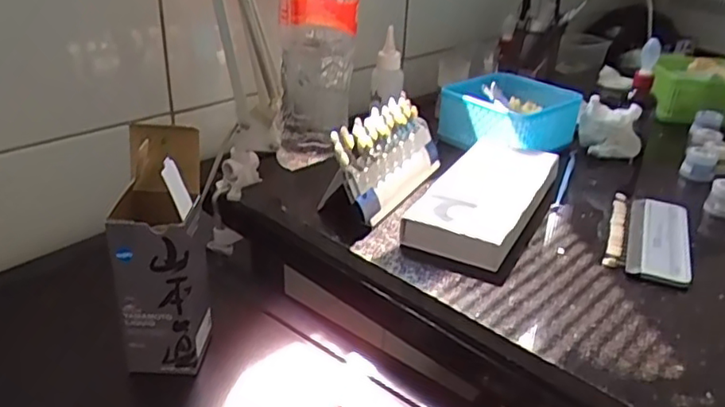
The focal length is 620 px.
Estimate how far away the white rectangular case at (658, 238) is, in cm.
57.1
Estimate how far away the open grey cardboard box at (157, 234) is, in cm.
47.8
